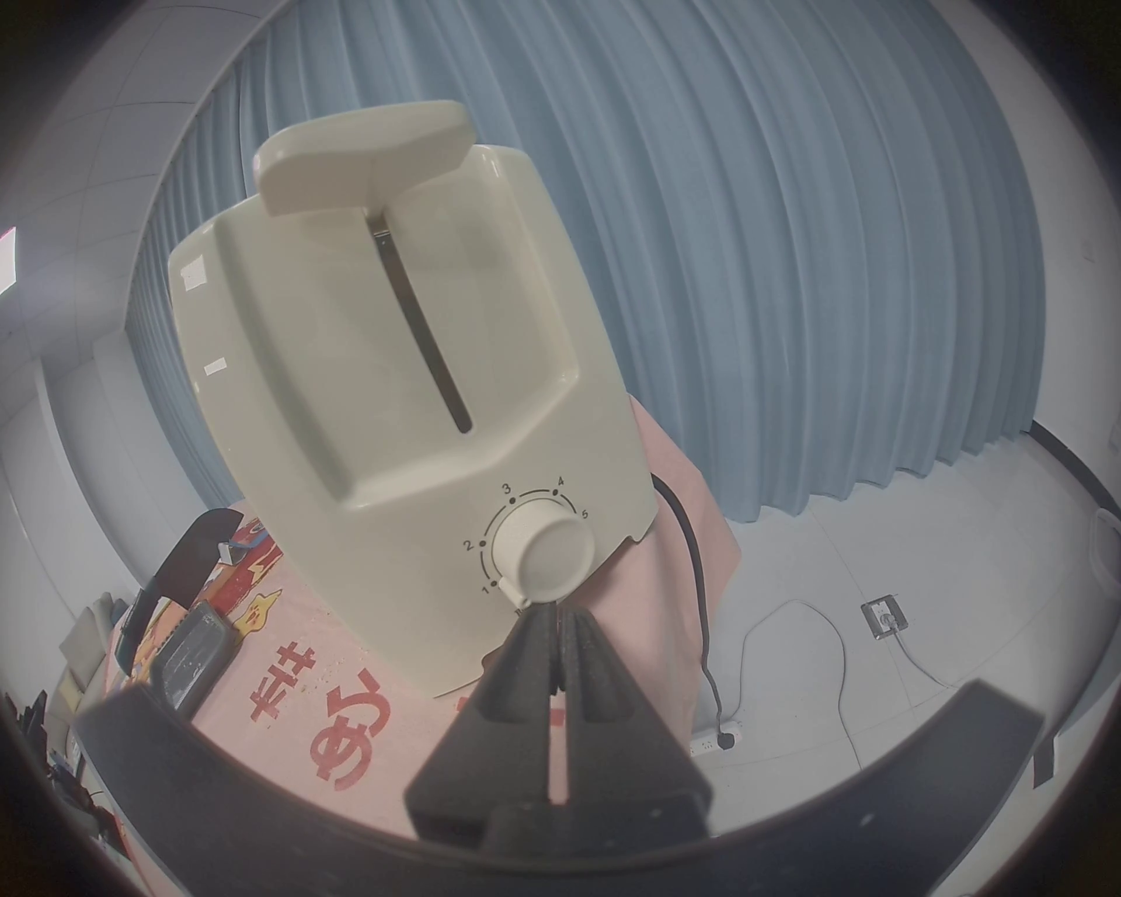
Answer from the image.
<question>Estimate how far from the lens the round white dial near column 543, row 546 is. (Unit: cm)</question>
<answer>About 8.0 cm from the camera.</answer>
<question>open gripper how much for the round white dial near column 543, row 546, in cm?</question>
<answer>Close to 3.0 cm.</answer>
